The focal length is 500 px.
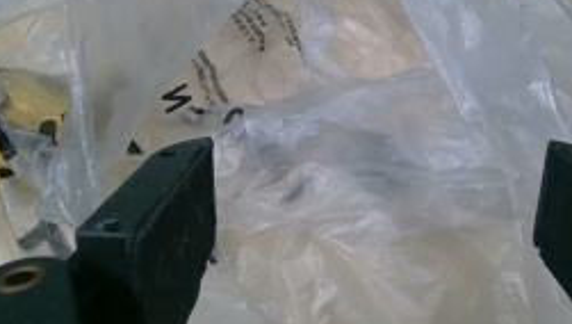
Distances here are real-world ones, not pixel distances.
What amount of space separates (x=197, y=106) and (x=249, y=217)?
0.07 m

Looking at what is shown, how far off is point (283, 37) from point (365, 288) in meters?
0.14

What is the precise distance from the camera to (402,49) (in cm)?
25.1

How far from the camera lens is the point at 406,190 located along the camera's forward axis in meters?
0.20

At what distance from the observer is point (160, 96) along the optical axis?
25.2cm

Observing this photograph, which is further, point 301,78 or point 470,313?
point 301,78

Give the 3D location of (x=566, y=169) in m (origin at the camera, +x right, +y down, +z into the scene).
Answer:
(0.049, 0.001, 0.083)

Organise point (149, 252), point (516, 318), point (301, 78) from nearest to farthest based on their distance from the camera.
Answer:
point (149, 252) < point (516, 318) < point (301, 78)

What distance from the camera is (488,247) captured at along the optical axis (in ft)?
0.62

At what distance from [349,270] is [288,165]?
4.9 centimetres

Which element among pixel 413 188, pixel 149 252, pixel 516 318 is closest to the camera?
pixel 149 252

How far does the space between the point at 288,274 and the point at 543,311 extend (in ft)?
0.31

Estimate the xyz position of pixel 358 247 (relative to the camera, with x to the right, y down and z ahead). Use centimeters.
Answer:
(2.9, 3.3, 19.4)

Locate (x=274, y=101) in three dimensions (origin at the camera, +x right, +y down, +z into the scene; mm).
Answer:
(-5, -27, 218)

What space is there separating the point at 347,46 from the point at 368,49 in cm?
1.1

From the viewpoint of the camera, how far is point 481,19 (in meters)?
0.15

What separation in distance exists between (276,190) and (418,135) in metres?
0.06

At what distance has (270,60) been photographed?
0.26 metres

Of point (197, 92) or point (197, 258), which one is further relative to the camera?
point (197, 92)

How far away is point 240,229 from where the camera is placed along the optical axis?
201 mm

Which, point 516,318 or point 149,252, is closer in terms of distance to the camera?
point 149,252

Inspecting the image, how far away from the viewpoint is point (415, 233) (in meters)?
0.19

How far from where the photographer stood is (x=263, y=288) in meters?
0.19
